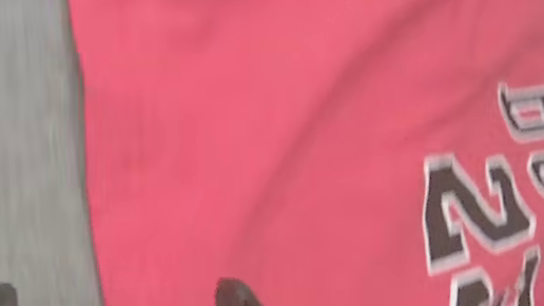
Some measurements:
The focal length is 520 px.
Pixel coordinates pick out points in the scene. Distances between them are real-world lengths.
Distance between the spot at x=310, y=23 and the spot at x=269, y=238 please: about 83 mm
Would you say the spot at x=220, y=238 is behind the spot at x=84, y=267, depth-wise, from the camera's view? yep
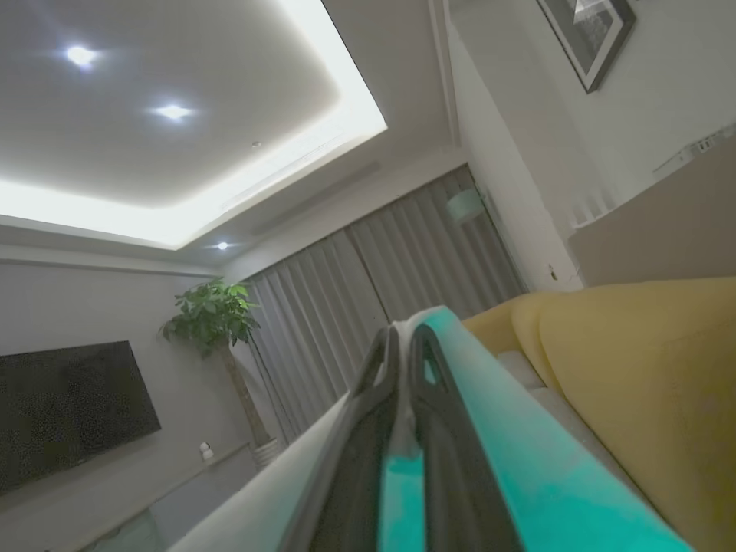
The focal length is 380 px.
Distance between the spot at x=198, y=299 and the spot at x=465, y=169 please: about 2918 mm
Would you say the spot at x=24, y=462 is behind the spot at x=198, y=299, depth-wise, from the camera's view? nope
